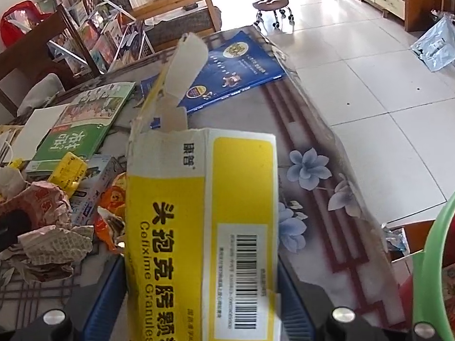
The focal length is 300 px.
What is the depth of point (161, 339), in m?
0.10
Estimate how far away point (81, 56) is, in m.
1.04
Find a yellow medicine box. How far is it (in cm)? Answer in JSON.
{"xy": [201, 266], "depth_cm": 10.5}
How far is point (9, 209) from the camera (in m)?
0.17
